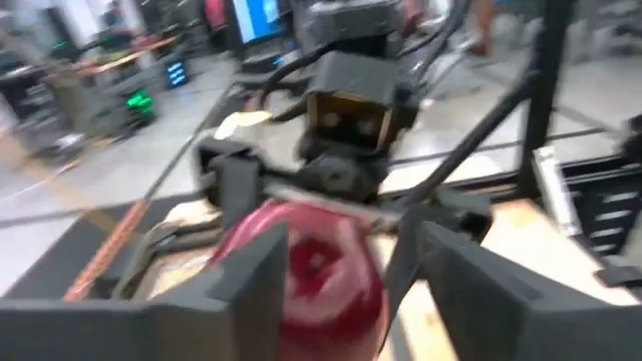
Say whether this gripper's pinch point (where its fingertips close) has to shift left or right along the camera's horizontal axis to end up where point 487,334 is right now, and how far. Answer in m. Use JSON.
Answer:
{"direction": "right", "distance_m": 0.025}

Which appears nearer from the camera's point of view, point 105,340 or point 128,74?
point 105,340

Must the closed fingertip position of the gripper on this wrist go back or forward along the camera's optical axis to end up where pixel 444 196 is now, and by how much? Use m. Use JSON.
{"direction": "forward", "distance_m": 0.069}

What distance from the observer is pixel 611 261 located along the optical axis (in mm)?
456

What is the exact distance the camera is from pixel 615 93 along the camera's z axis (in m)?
2.902

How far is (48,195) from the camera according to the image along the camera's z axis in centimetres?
302.3

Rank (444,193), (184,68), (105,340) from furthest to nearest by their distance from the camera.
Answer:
(184,68) → (444,193) → (105,340)

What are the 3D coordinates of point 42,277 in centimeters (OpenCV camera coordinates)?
(-172.3, 57.5, 197.1)

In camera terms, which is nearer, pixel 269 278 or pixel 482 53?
pixel 269 278

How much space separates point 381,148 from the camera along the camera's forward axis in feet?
0.656

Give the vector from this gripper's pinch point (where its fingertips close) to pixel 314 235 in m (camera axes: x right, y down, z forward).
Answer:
(-0.014, 0.001, 0.015)

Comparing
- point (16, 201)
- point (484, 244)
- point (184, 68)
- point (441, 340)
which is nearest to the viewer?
point (441, 340)

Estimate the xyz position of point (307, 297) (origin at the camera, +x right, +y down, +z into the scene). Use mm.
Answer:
(-6, 40, 114)

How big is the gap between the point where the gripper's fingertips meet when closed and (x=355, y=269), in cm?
1.7

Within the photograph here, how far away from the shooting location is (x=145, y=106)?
4362 millimetres

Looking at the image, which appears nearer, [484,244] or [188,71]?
[484,244]

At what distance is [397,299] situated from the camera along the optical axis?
0.151m

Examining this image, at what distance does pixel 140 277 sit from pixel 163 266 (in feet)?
0.131

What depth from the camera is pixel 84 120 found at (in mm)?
4025

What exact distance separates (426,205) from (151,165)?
139.27 inches

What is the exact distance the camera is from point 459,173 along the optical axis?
2.299 feet

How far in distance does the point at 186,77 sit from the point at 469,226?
18.957 feet

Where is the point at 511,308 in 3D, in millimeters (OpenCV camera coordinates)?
(36, 24, 62)

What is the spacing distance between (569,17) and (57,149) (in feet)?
15.915

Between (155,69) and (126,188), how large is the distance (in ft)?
8.751

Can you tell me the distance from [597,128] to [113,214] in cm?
376.2

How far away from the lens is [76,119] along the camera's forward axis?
13.022 feet
